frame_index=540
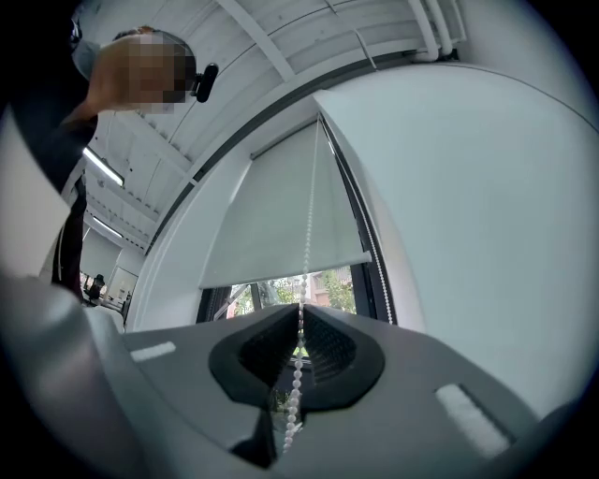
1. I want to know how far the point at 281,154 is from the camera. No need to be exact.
844 millimeters
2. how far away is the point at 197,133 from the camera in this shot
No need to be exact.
1133 millimeters
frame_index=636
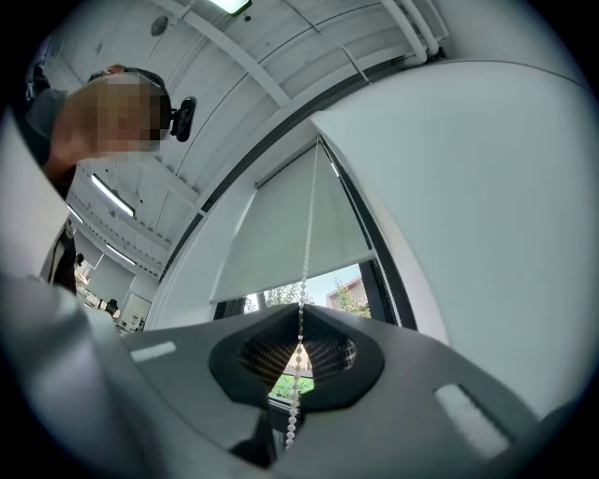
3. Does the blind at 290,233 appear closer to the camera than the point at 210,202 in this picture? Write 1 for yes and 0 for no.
1
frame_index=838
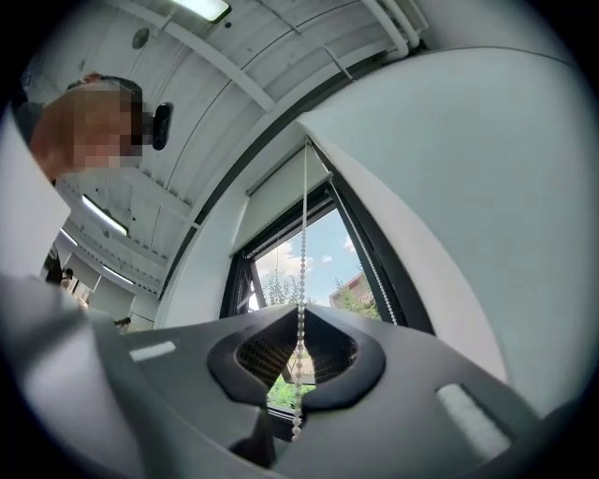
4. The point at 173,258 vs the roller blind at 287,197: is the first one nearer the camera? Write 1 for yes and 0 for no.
0
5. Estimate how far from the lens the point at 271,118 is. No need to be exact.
887 millimeters
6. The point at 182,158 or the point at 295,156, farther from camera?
the point at 182,158
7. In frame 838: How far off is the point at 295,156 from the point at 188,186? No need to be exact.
1378 millimeters
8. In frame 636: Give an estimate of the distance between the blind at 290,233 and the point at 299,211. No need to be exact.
105 millimeters
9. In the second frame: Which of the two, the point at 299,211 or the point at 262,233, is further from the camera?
the point at 262,233
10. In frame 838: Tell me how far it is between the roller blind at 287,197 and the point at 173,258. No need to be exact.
2716 millimeters
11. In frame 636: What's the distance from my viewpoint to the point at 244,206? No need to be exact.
1012 millimeters
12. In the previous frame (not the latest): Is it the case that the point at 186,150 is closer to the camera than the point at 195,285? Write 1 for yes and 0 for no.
0
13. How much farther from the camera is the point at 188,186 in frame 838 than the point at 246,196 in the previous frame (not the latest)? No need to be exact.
290 millimeters
